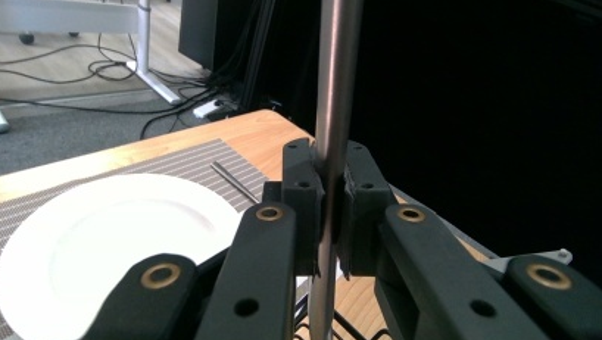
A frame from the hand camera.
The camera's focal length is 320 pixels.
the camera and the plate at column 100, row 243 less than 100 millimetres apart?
no

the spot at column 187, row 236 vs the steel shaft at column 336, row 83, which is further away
the spot at column 187, row 236

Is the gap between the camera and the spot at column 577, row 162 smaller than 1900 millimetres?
yes

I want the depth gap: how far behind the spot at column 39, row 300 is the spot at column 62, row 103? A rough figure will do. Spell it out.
one thousand two hundred sixty-three millimetres

